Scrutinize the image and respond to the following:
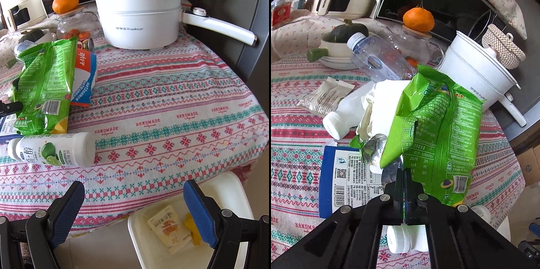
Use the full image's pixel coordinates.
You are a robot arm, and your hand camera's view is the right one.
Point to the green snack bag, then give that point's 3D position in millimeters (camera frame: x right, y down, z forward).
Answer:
(439,128), at (34, -6, 128)

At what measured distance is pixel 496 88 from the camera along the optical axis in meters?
0.252

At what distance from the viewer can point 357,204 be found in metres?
0.118

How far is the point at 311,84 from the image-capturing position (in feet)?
0.663

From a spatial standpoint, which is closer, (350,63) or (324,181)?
(324,181)

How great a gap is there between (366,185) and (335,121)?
0.089 metres

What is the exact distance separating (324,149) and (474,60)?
1.115ft

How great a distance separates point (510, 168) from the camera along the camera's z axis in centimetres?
31.0

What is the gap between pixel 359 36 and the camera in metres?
0.145

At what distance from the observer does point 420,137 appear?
11.8 cm

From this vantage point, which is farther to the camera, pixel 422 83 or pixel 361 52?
pixel 361 52

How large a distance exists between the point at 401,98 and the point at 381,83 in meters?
0.052

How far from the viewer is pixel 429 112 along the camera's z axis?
12.5cm

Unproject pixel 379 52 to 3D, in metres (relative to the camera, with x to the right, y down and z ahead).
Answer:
(-0.037, -0.120, 0.156)

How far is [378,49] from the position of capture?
0.508 feet

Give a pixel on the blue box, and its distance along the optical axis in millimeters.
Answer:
(335, 178), 124 millimeters

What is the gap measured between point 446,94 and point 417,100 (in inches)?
1.57

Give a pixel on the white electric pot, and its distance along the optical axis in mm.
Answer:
(476,74), 249 mm

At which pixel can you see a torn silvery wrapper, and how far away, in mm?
[370, 149], 140 mm

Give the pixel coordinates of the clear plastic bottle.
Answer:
[379,60]

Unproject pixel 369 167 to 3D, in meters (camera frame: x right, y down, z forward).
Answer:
(-0.042, 0.039, 0.143)

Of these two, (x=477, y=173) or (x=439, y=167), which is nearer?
(x=439, y=167)
